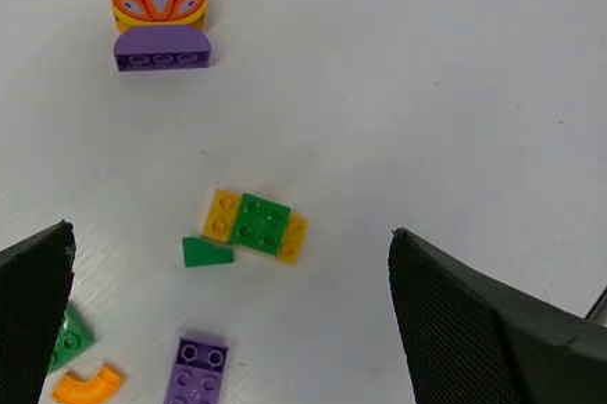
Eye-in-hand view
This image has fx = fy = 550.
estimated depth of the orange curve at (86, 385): 33.2 cm.
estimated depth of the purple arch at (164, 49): 35.4 cm.
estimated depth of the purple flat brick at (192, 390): 32.9 cm.
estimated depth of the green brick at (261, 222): 33.6 cm.
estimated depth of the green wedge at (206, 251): 35.0 cm.
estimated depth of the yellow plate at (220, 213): 35.4 cm.
